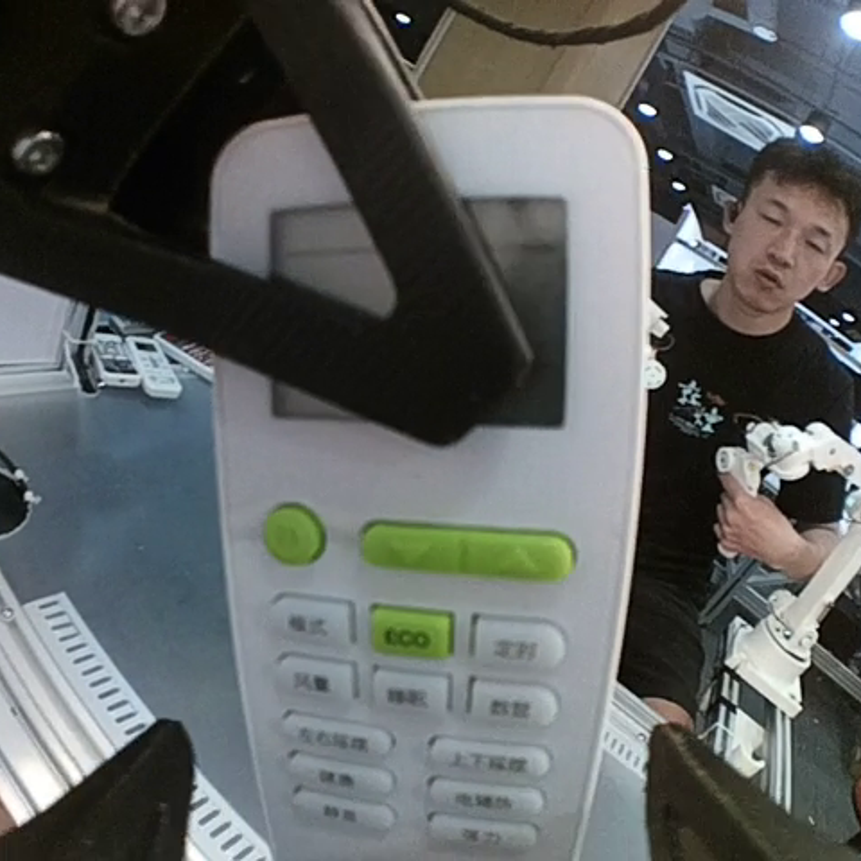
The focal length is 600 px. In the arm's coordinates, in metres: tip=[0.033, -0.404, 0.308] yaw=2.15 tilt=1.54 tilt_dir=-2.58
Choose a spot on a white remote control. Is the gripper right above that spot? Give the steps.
White remote control: pixel (429, 596)
Going straight down, the gripper lands at: (418, 761)
Offset right in the picture ≈ -0.015 m
Offset up in the picture ≈ 0.000 m
Picture right, in the arm's axes = (cos(yaw), sin(yaw)) = (cos(2.15), sin(2.15)) = (-0.547, 0.837)
Picture up, in the arm's axes = (-sin(yaw), cos(yaw)) = (-0.837, -0.547)
Move = offset right * picture right + offset up * picture up = -0.015 * (-0.547, 0.837) + 0.000 * (-0.837, -0.547) = (0.008, -0.013) m
Goal = tip + move = (0.033, -0.404) + (0.008, -0.013) = (0.041, -0.417) m
Length of the move = sqrt(0.008^2 + (-0.013)^2) = 0.015 m
Lined up (within 0.02 m)? 0.015 < 0.02, so yes
